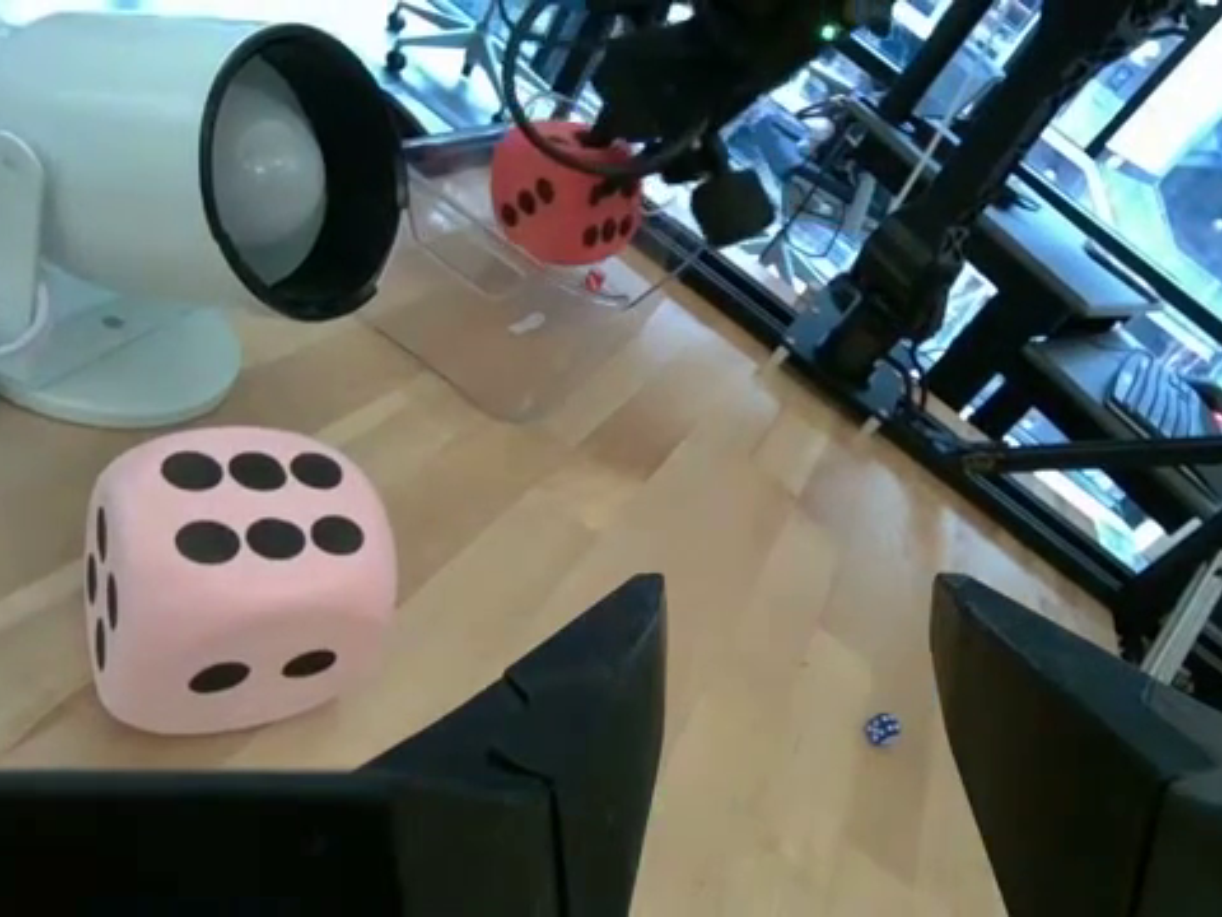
Q1. Determine whether the pink die @ (240, 556) is narrower than 8 inches. Yes or no?
A1. yes

Q2. Work out which of the pink die @ (240, 556) and the small blue die @ (887, 724) is closer to the camera.
A2. the pink die

Q3. Let me check the distance from the pink die @ (240, 556) to the small blue die @ (887, 724).
A3. 16.8 inches

